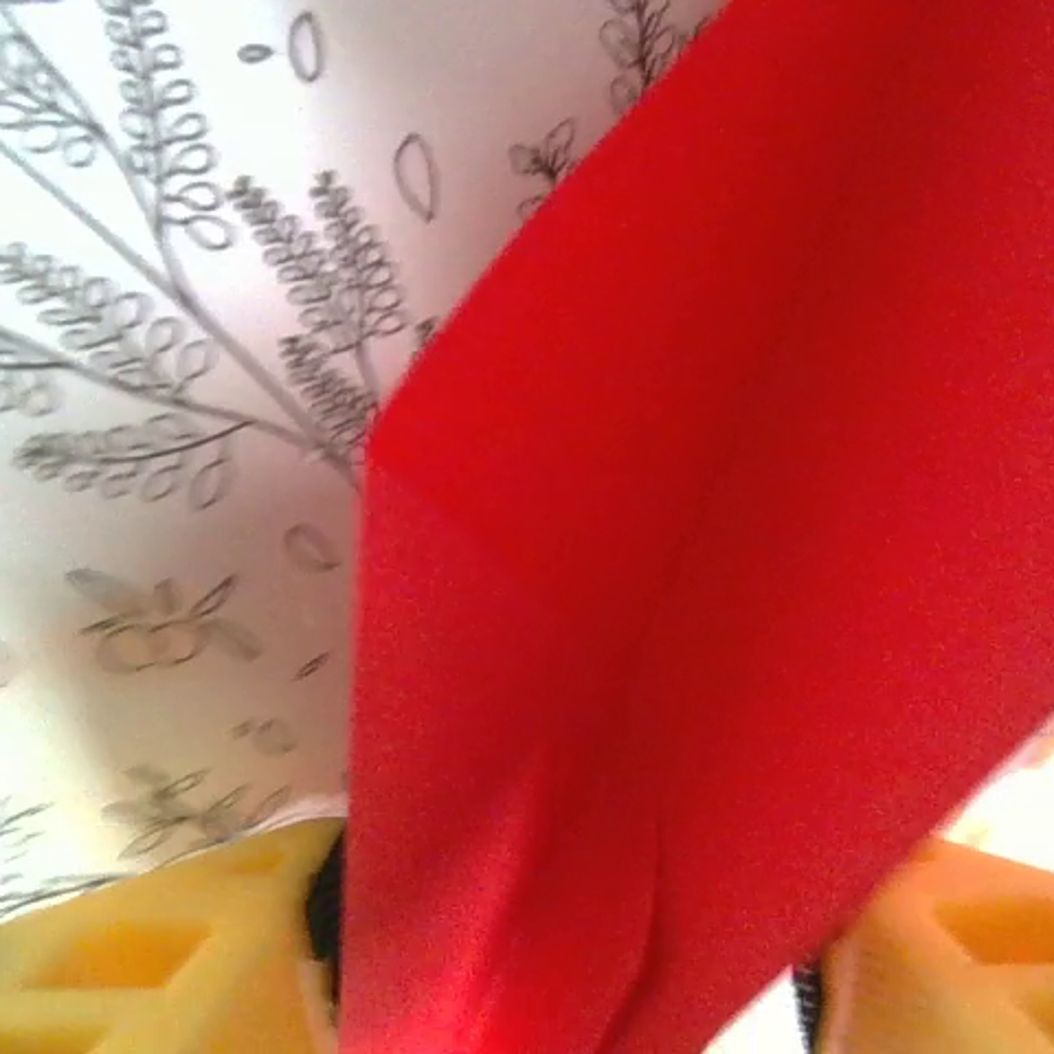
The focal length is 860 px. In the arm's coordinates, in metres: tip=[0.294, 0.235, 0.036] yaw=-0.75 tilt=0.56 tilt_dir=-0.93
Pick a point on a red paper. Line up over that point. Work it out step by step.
Red paper: at (681, 604)
Where the gripper would land: (575, 853)
Offset right in the image: about 0.015 m
Offset up in the image: about 0.025 m
Image right, in the arm's axes = (cos(yaw), sin(yaw)) = (cos(-0.75), sin(-0.75)) = (0.732, -0.682)
Image up, in the arm's axes = (-sin(yaw), cos(yaw)) = (0.682, 0.732)
Move = offset right * image right + offset up * image up = 0.015 * (0.732, -0.682) + 0.025 * (0.682, 0.732) = (0.028, 0.008) m
Target = tip + move = (0.294, 0.235) + (0.028, 0.008) = (0.322, 0.243) m
Length of the move = sqrt(0.028^2 + 0.008^2) = 0.029 m
Lined up already (within 0.02 m)? 0.029 >= 0.02, so no
